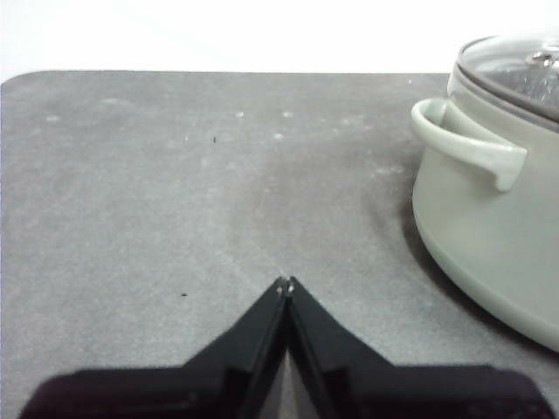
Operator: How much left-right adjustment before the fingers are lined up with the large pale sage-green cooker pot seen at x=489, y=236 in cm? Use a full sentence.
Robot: With respect to the gripper tips, the lateral displacement of the large pale sage-green cooker pot seen at x=489, y=236 is 11.4 cm right.
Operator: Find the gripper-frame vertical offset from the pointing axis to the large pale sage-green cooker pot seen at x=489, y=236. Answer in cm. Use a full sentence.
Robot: For the arm to point straight at the large pale sage-green cooker pot seen at x=489, y=236, its up/down shift in the gripper frame is 2.1 cm down.
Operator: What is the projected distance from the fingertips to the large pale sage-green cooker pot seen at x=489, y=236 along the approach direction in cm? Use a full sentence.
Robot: In the pointing direction, the distance still to close between the jaws and the large pale sage-green cooker pot seen at x=489, y=236 is 8.9 cm.
